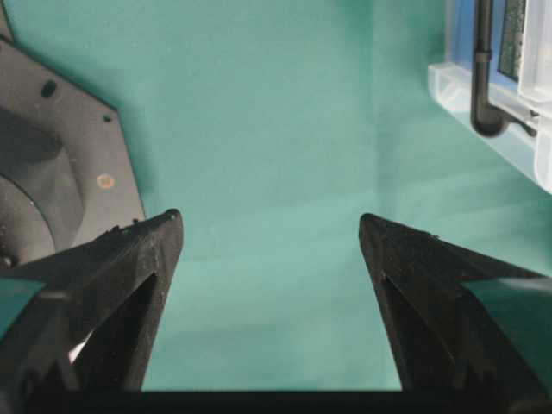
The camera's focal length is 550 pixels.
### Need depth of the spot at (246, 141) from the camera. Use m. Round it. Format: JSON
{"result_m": 0.42}

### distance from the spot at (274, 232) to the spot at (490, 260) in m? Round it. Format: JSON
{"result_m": 0.35}

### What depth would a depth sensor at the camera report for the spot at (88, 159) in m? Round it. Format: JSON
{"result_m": 0.39}

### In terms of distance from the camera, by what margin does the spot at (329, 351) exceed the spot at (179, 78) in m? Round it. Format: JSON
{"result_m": 0.13}

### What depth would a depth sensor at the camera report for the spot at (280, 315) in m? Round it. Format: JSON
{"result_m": 0.50}

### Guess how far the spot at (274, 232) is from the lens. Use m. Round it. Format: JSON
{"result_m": 0.46}

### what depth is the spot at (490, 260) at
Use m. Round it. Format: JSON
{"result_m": 0.12}

